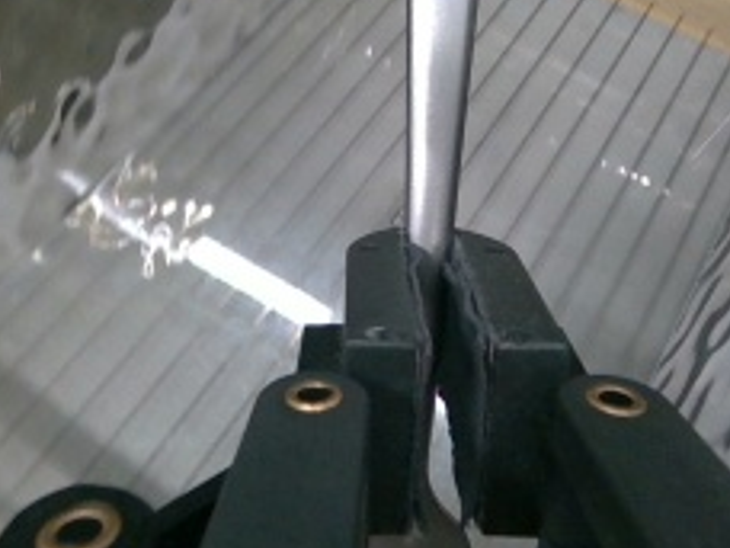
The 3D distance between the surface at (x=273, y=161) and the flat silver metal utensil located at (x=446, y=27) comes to 11.6 cm.
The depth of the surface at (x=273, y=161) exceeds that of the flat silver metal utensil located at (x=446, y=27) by 11.0 cm.
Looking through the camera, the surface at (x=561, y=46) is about 21.7 cm away.
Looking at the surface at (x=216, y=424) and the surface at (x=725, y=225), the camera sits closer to the surface at (x=216, y=424).
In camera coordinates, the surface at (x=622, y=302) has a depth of 18.3 cm.
